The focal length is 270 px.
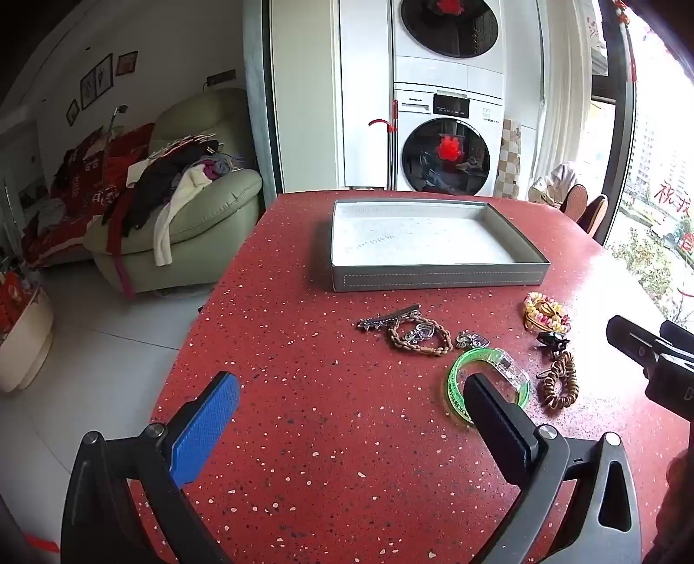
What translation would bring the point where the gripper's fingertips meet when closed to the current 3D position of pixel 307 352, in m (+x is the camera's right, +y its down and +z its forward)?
(-0.039, 0.017, 0.111)

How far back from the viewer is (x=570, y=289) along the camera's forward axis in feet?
0.973

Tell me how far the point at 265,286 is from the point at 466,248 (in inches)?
11.37

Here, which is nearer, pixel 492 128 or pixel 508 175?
pixel 492 128

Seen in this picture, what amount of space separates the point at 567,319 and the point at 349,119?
4.425 feet

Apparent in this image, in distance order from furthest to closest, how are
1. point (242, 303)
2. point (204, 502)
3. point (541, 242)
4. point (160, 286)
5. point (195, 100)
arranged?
point (195, 100), point (160, 286), point (541, 242), point (242, 303), point (204, 502)

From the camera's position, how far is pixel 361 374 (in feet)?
0.725

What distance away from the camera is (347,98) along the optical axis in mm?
1089

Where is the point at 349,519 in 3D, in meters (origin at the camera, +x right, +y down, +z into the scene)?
(0.000, 0.145, 0.130)

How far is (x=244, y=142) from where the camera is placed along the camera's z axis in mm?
1192

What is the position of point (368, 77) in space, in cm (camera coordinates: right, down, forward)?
(9.0, -109.2, 100.2)

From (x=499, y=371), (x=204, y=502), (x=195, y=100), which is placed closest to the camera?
(x=204, y=502)

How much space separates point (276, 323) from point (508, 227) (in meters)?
0.387

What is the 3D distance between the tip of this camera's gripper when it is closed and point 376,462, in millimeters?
90

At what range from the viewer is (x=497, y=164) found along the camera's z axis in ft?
3.895

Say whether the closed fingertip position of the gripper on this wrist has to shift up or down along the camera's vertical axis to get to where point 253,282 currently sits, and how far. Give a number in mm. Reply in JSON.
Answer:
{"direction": "up", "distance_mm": 53}

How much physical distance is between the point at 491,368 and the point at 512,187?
5.042ft

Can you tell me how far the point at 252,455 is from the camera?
0.542 ft

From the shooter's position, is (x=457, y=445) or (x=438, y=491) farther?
(x=457, y=445)

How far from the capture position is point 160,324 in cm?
102.6

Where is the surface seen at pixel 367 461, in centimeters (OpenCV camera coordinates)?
(1.2, 11.6, 16.3)

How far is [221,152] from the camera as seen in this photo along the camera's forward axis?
115.1cm

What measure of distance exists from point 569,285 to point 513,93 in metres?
1.504

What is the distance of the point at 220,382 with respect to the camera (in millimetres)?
92

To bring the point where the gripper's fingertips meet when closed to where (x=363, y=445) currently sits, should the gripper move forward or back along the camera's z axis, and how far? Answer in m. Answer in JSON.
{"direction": "forward", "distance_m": 0.042}

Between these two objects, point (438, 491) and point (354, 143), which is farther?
point (354, 143)

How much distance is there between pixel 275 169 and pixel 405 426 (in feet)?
3.926
